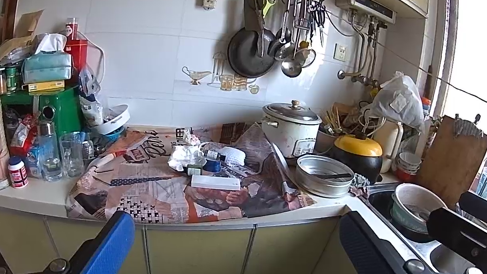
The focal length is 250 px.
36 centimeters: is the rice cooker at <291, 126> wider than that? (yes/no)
no
